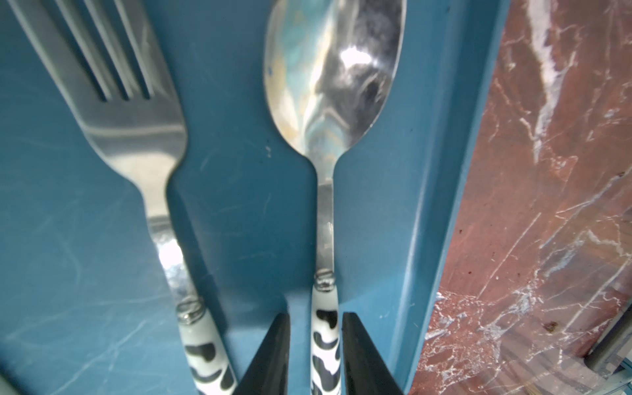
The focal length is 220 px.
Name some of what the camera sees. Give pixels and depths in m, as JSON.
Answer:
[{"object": "spoon", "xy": [331, 78], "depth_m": 0.063}, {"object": "fork", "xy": [133, 112], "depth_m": 0.057}]

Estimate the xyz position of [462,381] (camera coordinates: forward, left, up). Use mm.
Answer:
(183, -121, -144)

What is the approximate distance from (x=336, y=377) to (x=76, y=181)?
4.62 inches

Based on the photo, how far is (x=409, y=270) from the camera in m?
0.108

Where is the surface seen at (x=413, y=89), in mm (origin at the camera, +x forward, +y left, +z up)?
(76, -34, 34)

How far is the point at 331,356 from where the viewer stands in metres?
0.096

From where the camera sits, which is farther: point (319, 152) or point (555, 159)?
point (555, 159)

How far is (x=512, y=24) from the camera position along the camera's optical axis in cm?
8.1

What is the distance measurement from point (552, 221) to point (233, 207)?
178 mm

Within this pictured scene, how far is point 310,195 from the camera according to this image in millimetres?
79

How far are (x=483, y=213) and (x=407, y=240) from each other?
0.160 ft

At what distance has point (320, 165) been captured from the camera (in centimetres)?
7.4

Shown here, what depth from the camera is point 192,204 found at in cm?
7.0

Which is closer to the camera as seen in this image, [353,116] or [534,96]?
[353,116]

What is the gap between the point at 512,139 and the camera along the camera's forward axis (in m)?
0.101

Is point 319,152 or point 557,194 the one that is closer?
point 319,152

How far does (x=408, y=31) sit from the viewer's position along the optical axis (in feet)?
0.224

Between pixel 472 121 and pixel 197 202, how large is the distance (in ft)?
0.312
